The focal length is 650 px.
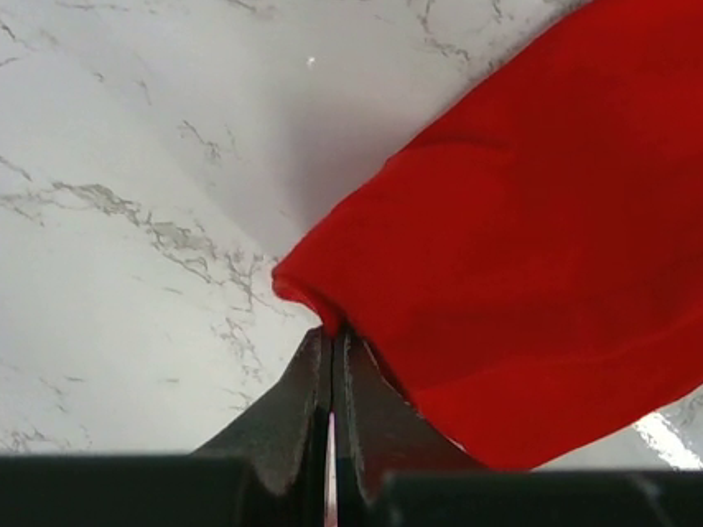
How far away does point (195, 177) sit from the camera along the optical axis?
24.7 centimetres

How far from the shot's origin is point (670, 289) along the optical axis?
0.787 feet

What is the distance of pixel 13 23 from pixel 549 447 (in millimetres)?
269

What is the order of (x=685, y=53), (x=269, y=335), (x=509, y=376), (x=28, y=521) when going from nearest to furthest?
(x=28, y=521)
(x=685, y=53)
(x=509, y=376)
(x=269, y=335)

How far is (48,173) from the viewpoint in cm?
24.8

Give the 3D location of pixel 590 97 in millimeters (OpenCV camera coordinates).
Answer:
(79, -55, 213)

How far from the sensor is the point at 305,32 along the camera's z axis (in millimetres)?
219

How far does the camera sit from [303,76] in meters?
0.226

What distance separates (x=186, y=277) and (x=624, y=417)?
193 millimetres

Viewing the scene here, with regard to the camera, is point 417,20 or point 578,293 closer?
point 417,20

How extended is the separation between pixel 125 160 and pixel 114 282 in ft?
0.186

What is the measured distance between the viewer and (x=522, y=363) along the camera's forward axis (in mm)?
256

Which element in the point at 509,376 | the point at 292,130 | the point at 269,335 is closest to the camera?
the point at 292,130

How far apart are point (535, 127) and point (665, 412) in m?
0.160

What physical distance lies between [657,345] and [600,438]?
53 millimetres

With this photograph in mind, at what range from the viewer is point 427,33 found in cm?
21.8

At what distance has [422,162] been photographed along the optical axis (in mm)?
222

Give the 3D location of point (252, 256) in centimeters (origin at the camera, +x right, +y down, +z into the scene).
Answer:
(-4.0, -0.3, 26.3)

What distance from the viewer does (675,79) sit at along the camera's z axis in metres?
0.209

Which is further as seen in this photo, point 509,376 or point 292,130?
point 509,376

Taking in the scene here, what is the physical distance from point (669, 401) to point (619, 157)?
0.370 feet

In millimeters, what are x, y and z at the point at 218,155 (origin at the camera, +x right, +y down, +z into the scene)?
(-50, -41, 242)

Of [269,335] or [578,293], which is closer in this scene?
[578,293]
